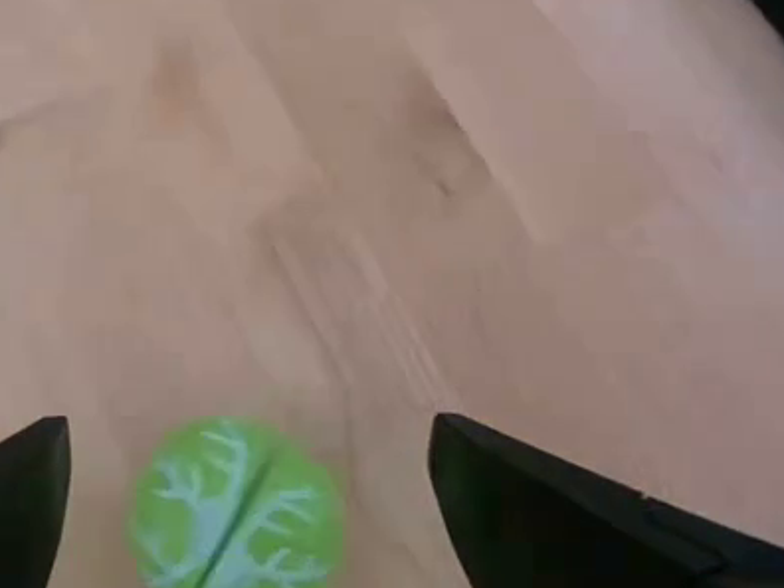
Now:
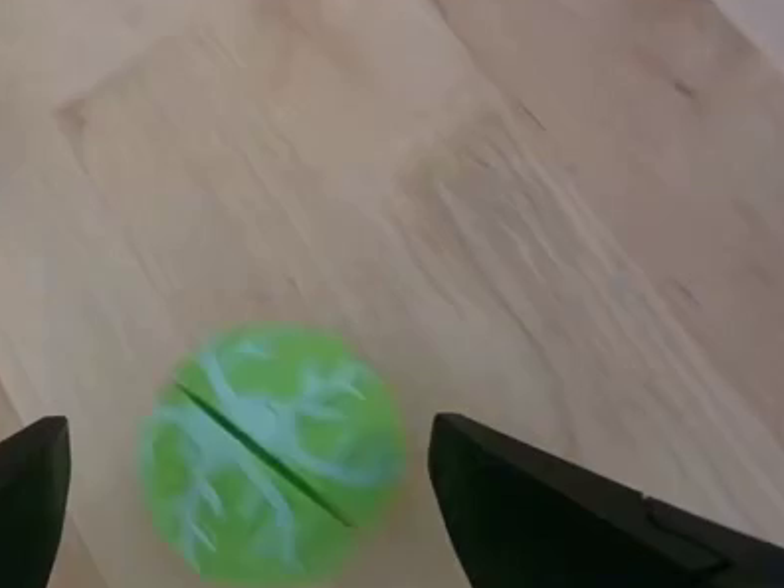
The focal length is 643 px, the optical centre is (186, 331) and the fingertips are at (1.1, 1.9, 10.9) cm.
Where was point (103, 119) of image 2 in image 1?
[19, 144]
